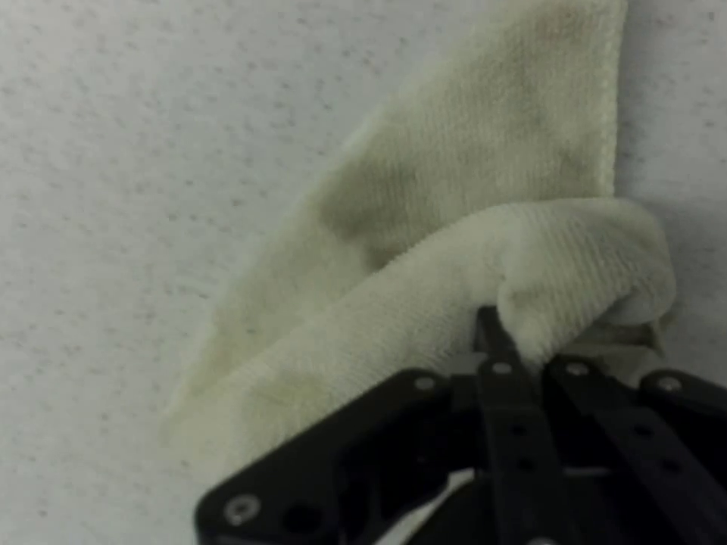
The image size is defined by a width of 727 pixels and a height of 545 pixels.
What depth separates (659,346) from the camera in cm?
18.2

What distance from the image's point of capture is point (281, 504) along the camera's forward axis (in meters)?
0.088

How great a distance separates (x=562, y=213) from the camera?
15.3 cm

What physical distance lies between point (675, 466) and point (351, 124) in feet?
0.415

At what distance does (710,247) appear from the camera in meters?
0.184

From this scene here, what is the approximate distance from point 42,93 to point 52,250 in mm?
48

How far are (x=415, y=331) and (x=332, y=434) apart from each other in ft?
0.224

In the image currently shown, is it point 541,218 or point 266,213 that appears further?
point 266,213

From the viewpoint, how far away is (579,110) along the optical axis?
0.167 meters

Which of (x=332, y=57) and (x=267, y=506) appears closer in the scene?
(x=267, y=506)

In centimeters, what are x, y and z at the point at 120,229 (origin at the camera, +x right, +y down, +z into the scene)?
(-7.6, -1.3, 18.0)

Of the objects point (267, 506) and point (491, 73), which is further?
point (491, 73)

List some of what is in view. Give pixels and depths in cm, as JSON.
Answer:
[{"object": "towel", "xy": [460, 158], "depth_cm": 17.0}]

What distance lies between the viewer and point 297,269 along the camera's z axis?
17.8 centimetres

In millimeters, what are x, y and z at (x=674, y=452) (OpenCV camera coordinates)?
(51, 30, 89)

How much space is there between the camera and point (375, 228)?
17.6 centimetres

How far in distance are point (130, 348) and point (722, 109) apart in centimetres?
20.8

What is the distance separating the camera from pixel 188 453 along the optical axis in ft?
0.647
